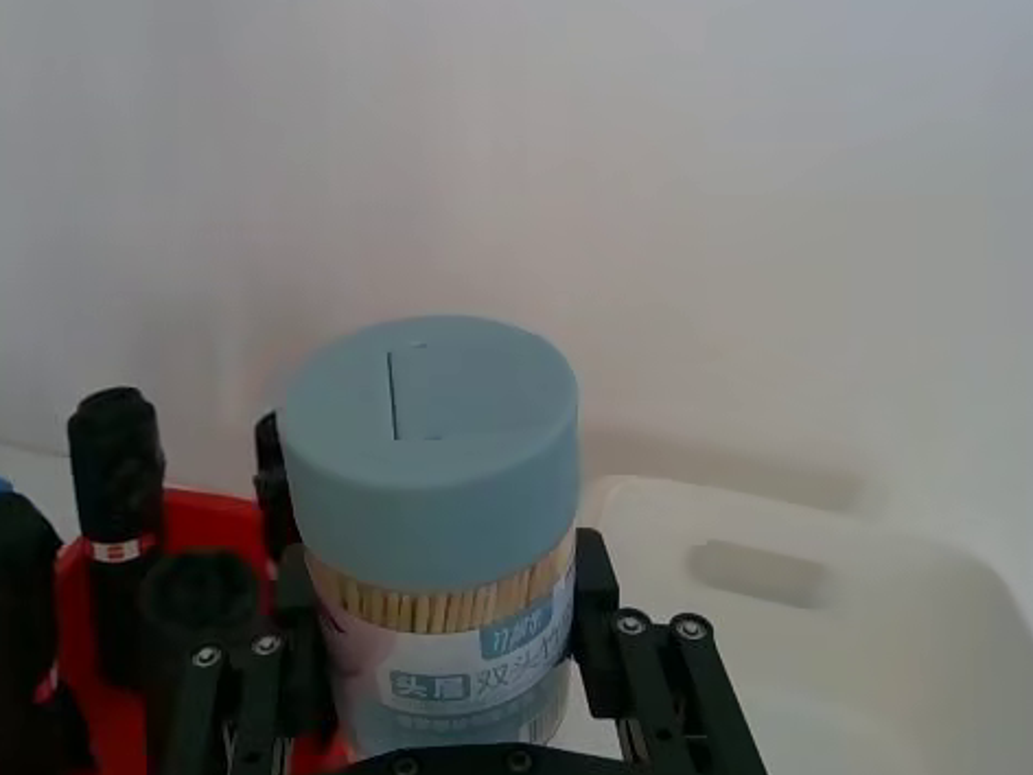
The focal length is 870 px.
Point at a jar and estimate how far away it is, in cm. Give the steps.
Pixel: (430, 430)
Opposite edges: (305, 544), (571, 522)
Span in the image = √((571 − 305)² + (544 − 522)²) = 267 px
Real span ≈ 4.0 cm
Distance = focal length × real span / span in the image = 870 × 4.0 / 267 = 13.0 cm
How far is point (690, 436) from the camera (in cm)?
50.4
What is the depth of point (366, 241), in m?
0.51
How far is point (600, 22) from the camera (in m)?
0.43
